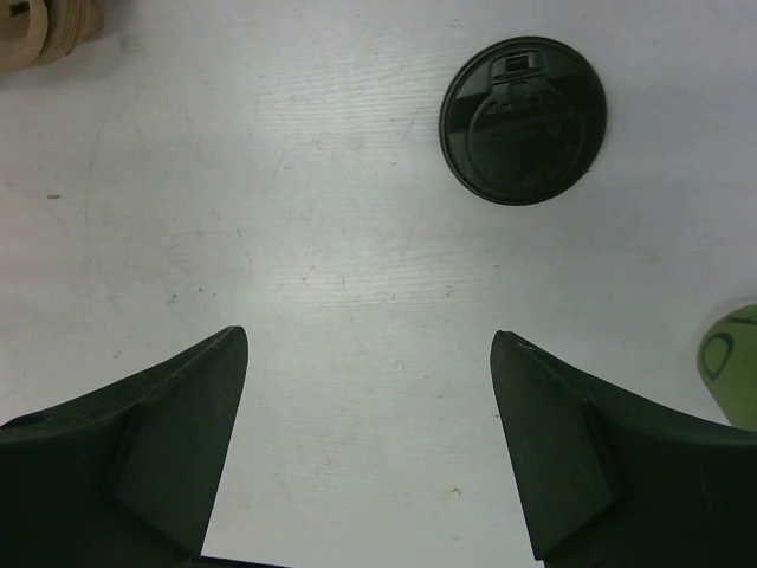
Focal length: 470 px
| the loose lid physical width | 8.8 centimetres |
| the loose lid range from camera | 24.8 centimetres |
